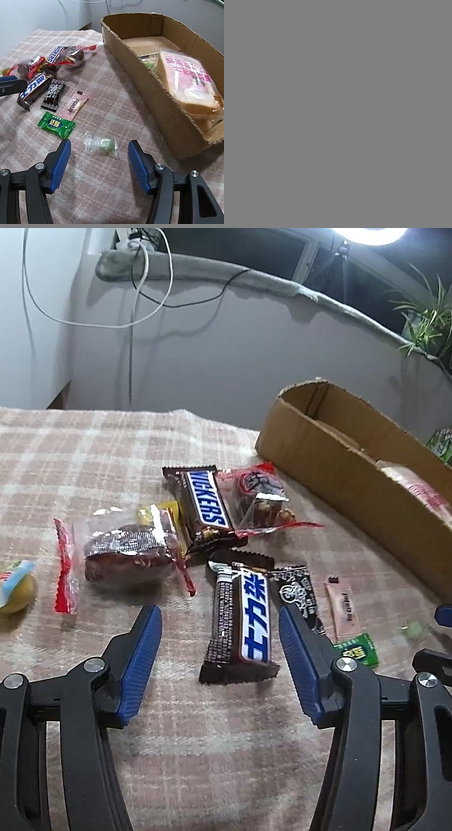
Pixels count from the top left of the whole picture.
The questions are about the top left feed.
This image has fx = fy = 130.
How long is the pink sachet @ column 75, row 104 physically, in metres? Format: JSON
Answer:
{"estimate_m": 0.044}
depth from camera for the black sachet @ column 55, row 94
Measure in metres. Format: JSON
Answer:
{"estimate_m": 0.171}
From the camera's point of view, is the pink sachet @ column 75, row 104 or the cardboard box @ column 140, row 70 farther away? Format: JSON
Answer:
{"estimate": "pink sachet"}
